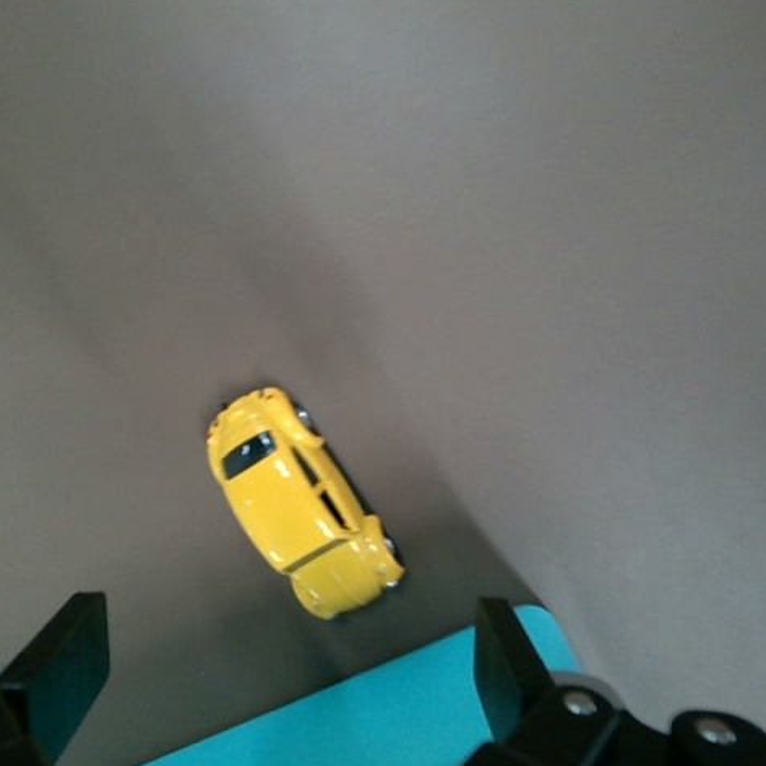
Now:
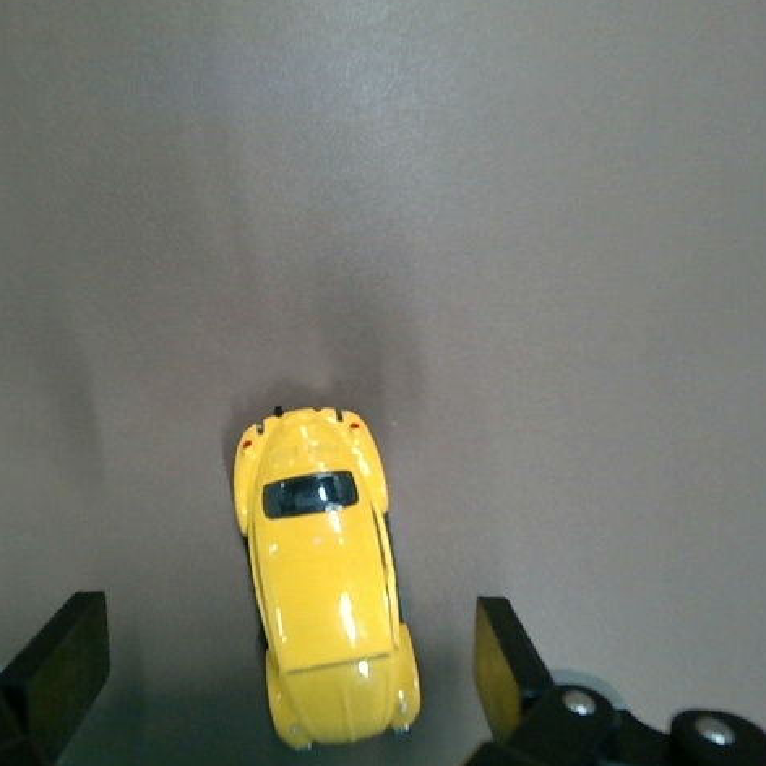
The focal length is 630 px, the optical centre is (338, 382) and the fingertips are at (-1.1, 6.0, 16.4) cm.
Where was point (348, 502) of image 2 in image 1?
[273, 449]
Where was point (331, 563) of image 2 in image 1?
[286, 491]
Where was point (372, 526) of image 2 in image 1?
[295, 459]
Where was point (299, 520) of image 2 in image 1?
[249, 471]
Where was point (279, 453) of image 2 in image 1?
[228, 432]
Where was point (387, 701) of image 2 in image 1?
[365, 571]
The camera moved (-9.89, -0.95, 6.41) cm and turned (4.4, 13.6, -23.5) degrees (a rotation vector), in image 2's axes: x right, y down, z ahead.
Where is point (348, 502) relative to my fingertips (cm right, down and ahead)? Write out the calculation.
Same point in image 1: (273, 449)
Lens distortion: small
Corrected for the turn = (273, 449) rotated by (-4.4, -13.6, 23.5) degrees = (84, 437)
Shift in x = 84 − 348 = -264 px
Pixels from centre = 84 − 338 = -254 px
Depth = (focal length × move right − pixels from centre × move ahead) / shift = (630 × (-9.89) − (-254) × 6.41) / (-264) = (-6230.7 − (-1628.14)) / (-264) = -4602.56 / (-264) = 17.4 cm
Right of the camera = (x − centre x) × depth / focal length = (348 − 338) × 17.4 / 630 = 0.3 cm
Down from the camera = (y − centre y) × depth / focal length = (502 − 382) × 17.4 / 630 = 3.3 cm
Offset = (right, down, depth) − fingertips = (0.3, 3.3, 17.4) − (-1.1, 6.0, 16.4) = (1.4, -2.7, 1.0) cm
Would closing now pinch that exact spot? no
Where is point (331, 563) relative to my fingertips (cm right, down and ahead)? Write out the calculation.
Same point in image 1: (286, 491)
Lens distortion: small
Corrected for the turn = (286, 491) rotated by (-4.4, -13.6, 23.5) degrees = (78, 484)
Shift in x = 78 − 331 = -253 px
Pixels from centre = 78 − 338 = -260 px
Depth = (focal length × move right − pixels from centre × move ahead) / shift = (630 × (-9.89) − (-260) × 6.41) / (-253) = (-6230.7 − (-1666.6)) / (-253) = -4564.1 / (-253) = 18.0 cm
Right of the camera = (x − centre x) × depth / focal length = (331 − 338) × 18.0 / 630 = -0.2 cm
Down from the camera = (y − centre y) × depth / focal length = (563 − 382) × 18.0 / 630 = 5.2 cm
Offset = (right, down, depth) − fingertips = (-0.2, 5.2, 18.0) − (-1.1, 6.0, 16.4) = (0.9, -0.8, 1.6) cm
Would closing now pinch that exact spot? no
